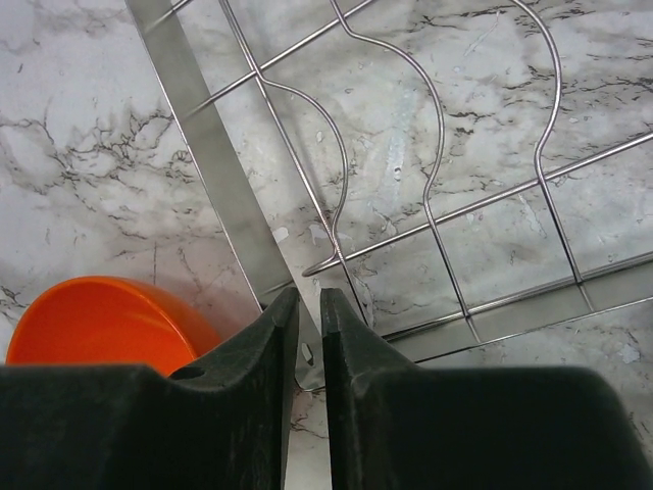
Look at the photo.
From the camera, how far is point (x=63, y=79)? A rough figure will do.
Around 23 centimetres.
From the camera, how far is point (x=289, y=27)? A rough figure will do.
Around 19 centimetres.
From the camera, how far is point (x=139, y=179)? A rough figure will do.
Around 22 centimetres.
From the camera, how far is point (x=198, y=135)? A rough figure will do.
Around 20 centimetres.
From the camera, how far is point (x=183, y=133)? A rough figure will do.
Around 21 centimetres.
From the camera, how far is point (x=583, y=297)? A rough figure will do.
Around 15 centimetres.
